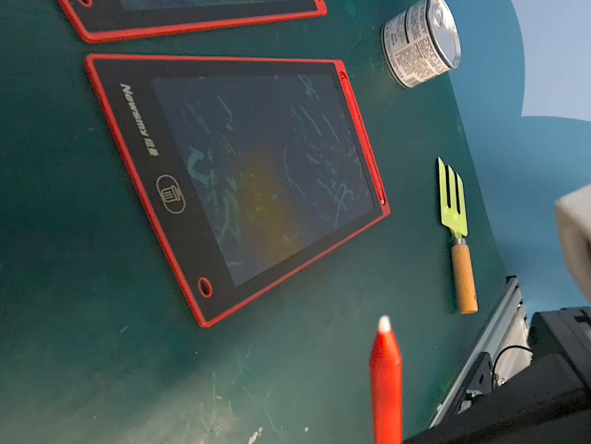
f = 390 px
Q1. I'd like to know which is nearer the camera: point x=279, y=274 or point x=71, y=374.
A1. point x=71, y=374

Q2. Depth estimate for point x=376, y=198, please. Give it in centimeters.
A2. approximately 35.8 centimeters

Q3. If I drew a straight line from point x=376, y=198 to point x=201, y=361, how long would it be, in centimeters?
A3. approximately 20.3 centimeters

Q4. How far does the camera sit from point x=456, y=189, in centimeters?
A4. approximately 47.9 centimeters

Q5. What's the distance to point x=369, y=215 from the camera position, in centimeters?
A5. approximately 34.8 centimeters

Q6. Let me know how far beyond point x=201, y=361 point x=457, y=355 sits along the viewing direction. Give it in centimeters.
A6. approximately 19.1 centimeters

